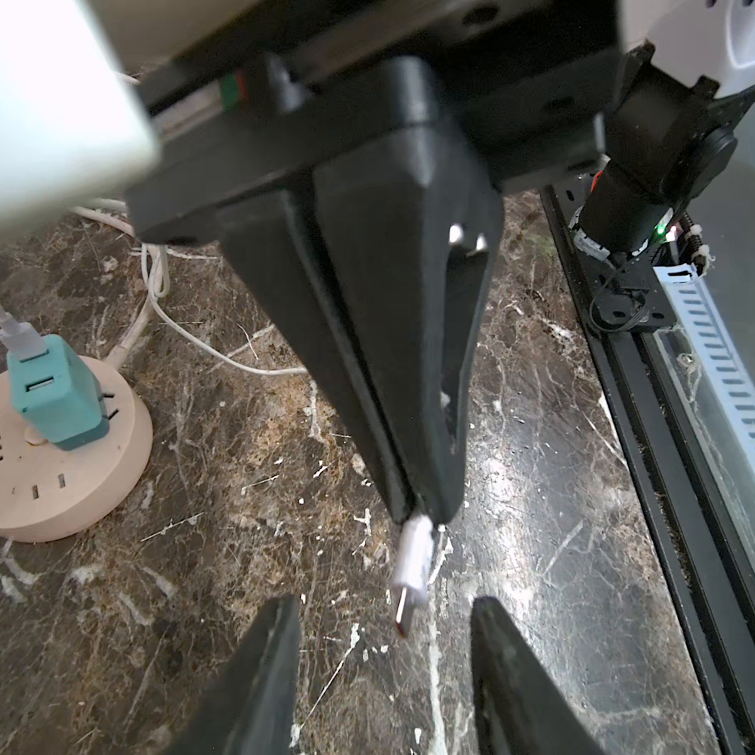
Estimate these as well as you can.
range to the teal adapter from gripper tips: 202 millimetres
